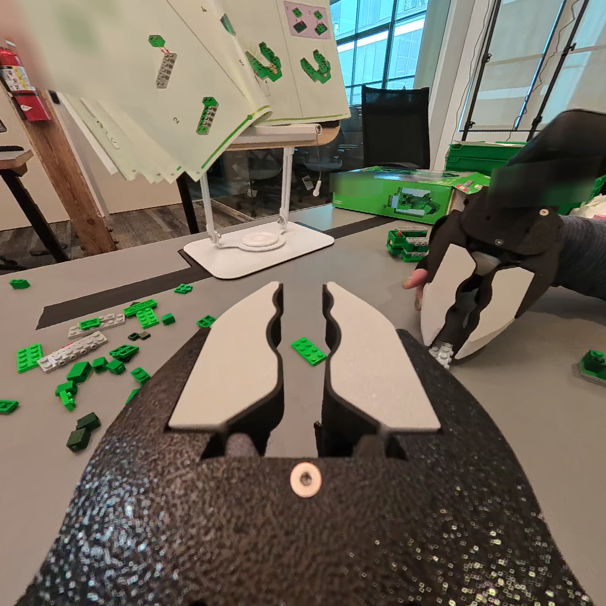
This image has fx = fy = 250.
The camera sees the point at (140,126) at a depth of 10 inches.
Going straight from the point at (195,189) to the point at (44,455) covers 160 inches.
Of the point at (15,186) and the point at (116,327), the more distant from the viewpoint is the point at (15,186).
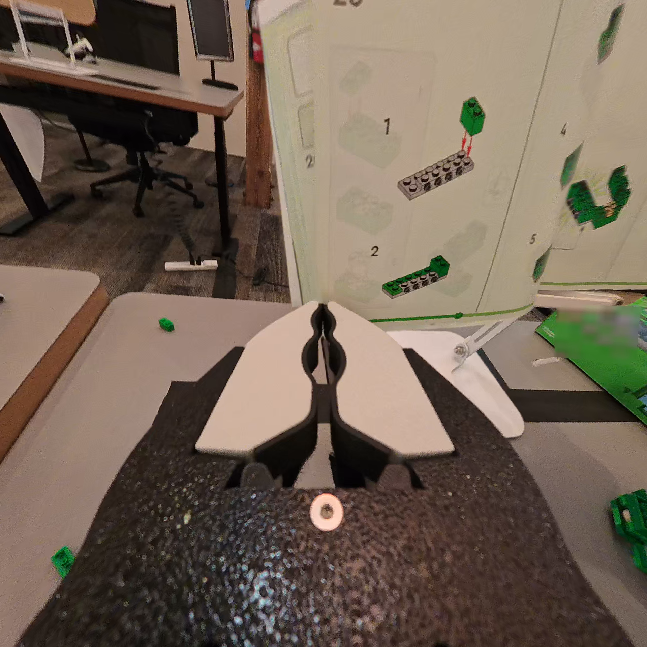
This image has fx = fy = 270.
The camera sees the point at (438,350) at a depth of 15 inches.
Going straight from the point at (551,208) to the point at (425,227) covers 3 inches.
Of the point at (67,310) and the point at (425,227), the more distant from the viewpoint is the point at (67,310).
